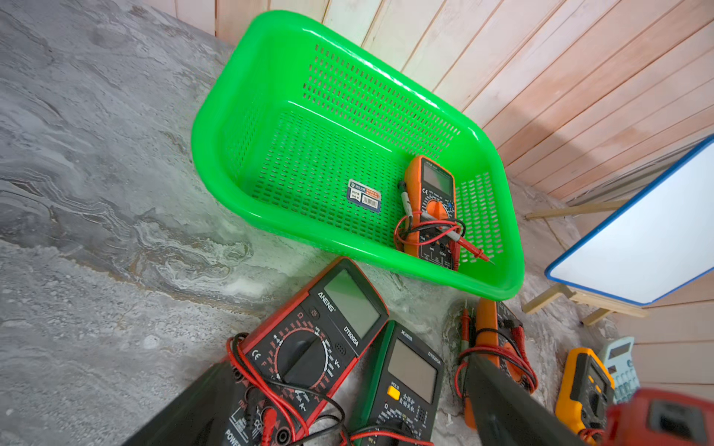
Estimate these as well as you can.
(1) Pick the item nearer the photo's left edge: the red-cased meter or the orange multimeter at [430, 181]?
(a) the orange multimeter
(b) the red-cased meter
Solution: (b) the red-cased meter
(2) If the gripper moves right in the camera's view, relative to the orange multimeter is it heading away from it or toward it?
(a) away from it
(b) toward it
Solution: (b) toward it
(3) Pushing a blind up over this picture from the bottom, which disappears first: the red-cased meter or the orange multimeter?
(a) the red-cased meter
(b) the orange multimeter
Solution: (a) the red-cased meter
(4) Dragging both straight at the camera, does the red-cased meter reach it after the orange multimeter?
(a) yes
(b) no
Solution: (b) no
